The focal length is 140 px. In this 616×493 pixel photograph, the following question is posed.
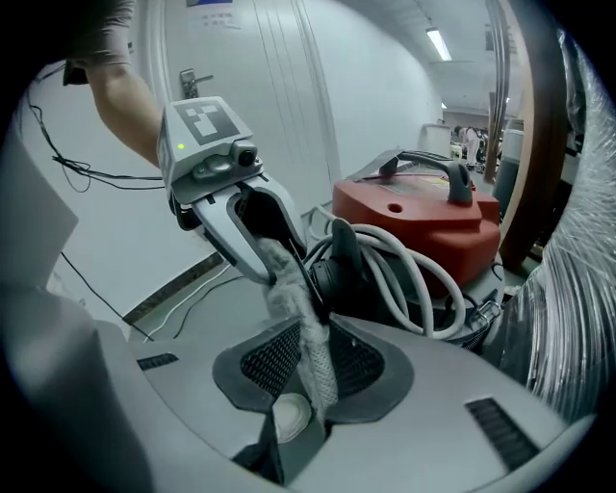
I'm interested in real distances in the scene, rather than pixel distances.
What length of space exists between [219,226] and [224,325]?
593 mm

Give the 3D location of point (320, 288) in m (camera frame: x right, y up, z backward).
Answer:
(0.006, -0.035, -0.115)

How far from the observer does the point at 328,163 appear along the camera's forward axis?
106.2 centimetres

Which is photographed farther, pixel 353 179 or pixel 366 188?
pixel 353 179

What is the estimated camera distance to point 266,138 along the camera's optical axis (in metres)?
0.735

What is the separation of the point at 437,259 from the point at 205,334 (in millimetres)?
764

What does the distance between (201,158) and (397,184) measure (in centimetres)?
20.9

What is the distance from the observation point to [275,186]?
0.165 metres

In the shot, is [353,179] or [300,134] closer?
[353,179]

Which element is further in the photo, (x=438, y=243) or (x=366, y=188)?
(x=366, y=188)

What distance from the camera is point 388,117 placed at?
4.074 feet

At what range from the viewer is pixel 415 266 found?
9.2 cm

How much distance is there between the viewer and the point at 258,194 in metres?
0.150

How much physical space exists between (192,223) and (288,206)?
0.372 ft

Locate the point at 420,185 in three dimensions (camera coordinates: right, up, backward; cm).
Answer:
(13.4, 7.4, -15.0)

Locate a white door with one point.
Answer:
(240, 86)

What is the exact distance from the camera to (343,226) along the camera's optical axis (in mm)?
108

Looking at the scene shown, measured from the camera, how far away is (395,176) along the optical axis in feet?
0.597
